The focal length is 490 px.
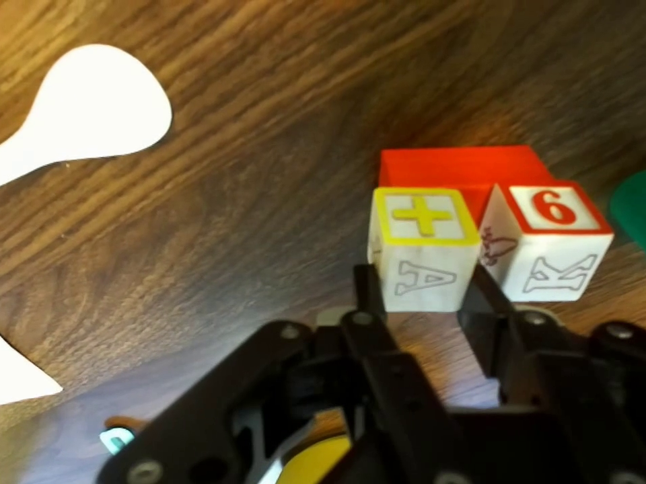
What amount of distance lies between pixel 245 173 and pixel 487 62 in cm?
9.9

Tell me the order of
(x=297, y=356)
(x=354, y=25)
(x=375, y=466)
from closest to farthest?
(x=375, y=466), (x=297, y=356), (x=354, y=25)

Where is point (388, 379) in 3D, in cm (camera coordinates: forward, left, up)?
(9.4, -1.3, -2.6)

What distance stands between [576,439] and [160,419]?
0.233ft

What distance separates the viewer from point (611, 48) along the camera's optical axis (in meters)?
0.173

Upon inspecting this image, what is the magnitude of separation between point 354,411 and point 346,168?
110 mm

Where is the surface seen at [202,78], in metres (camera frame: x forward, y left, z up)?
(0.173, 0.042, 0.057)

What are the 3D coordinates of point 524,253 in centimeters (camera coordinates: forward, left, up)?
(15.3, -6.3, -0.4)

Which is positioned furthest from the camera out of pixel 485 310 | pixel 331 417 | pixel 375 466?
pixel 331 417

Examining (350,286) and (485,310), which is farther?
(350,286)

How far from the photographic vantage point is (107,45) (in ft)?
0.538

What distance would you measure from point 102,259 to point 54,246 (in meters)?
0.020

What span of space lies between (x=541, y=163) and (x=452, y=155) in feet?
0.108

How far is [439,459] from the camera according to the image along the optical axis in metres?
0.073

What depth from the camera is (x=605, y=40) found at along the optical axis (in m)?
0.171

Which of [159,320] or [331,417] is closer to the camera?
[159,320]

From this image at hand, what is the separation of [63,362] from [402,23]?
0.798 ft

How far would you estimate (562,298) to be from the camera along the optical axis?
16.7cm

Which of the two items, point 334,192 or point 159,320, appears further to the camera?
point 159,320

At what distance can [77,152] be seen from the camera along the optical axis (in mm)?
179

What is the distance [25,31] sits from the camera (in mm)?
160

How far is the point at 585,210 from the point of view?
15.9 centimetres

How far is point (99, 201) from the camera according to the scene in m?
0.204
